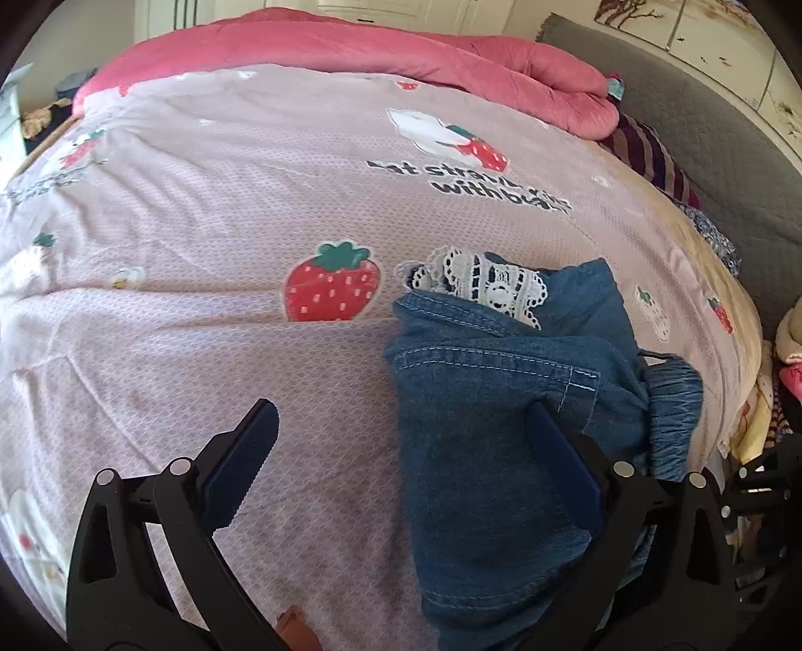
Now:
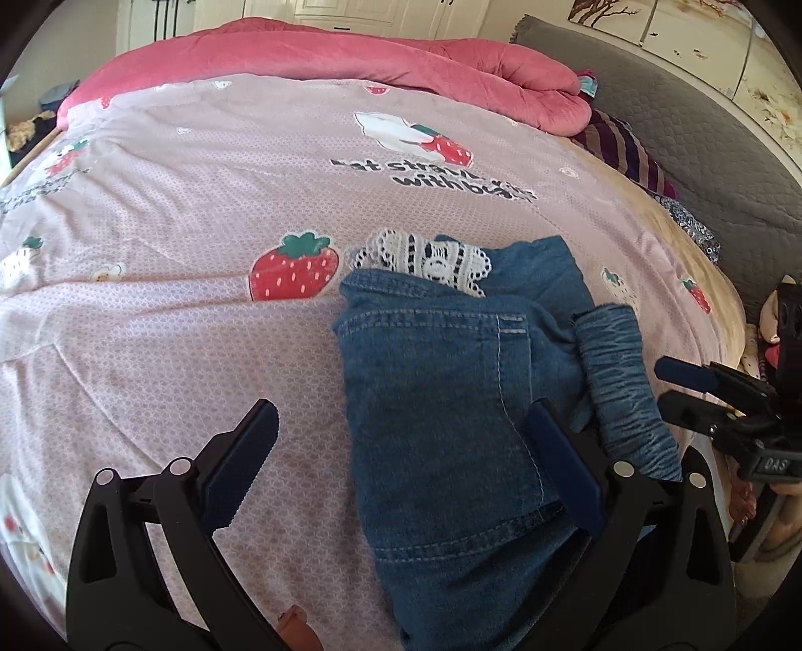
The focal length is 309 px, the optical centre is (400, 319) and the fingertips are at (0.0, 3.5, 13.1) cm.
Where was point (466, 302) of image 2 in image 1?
[541, 345]
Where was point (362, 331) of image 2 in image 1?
[423, 366]
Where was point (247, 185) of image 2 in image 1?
[278, 185]
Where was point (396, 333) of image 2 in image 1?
[461, 374]
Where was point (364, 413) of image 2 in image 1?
[423, 460]
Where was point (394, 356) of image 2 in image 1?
[456, 399]
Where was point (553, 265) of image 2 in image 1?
[597, 291]
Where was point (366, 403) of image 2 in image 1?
[424, 450]
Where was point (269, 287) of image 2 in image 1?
[305, 304]
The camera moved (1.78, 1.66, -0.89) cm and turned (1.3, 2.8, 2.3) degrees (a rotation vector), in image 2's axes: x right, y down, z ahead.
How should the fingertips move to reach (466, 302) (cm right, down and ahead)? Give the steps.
Match in image 1: (541, 345)
Lens distortion: too large to triangulate
Depth by eye ≈ 13.3 cm
Right of the camera = (x - centre x) × depth / focal length = (466 - 400) × 13.3 / 309 = 2.8 cm
Down from the camera = (y - centre y) × depth / focal length = (302 - 319) × 13.3 / 309 = -0.7 cm
Offset = (right, down, depth) - fingertips = (2.8, -0.7, 13.3) - (0.0, 3.5, 13.1) = (2.8, -4.2, 0.2) cm
Between the fingers? no
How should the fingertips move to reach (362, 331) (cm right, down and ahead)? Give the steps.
Match in image 1: (423, 366)
Lens distortion: small
Corrected for the turn = (423, 366) rotated by (-1.3, -2.8, -2.3) degrees = (410, 372)
Disparity in x = 410 - 362 = 48 px
Pixels from centre = 410 - 400 = 10 px
Depth = (focal length × move right - pixels from centre × move ahead) / disparity = (309 × 1.78 - 10 × (-0.89)) / 48 = (550.02 - (-8.9)) / 48 = 558.92 / 48 = 11.6 cm
Right of the camera = (x - centre x) × depth / focal length = (362 - 400) × 11.6 / 309 = -1.4 cm
Down from the camera = (y - centre y) × depth / focal length = (331 - 319) × 11.6 / 309 = 0.5 cm
Offset = (right, down, depth) - fingertips = (-1.4, 0.5, 11.6) - (0.0, 3.5, 13.1) = (-1.4, -3.0, -1.5) cm
Between the fingers? no
